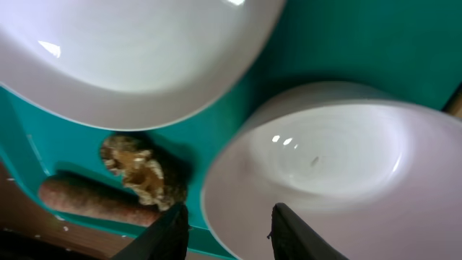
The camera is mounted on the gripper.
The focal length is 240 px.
Q: What is the projected distance from the fingertips to the carrot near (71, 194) along the approach direction? Answer in meters. Just the number.
A: 0.072
Q: Please tell me how far I should go up or down in the gripper frame to center on the large teal tray near (382, 43). Answer in meters.
A: up: 0.063
Q: How far laterally do the gripper fingers have to travel to be aligned with the large teal tray near (382, 43)? Answer in meters.
A: right: 0.069
Q: Is the carrot found on the right side of the jaws from the camera's view?
A: no
Q: What's the range from the camera to the large teal tray near (382, 43)? Answer in meters. Just the number.
A: 0.105
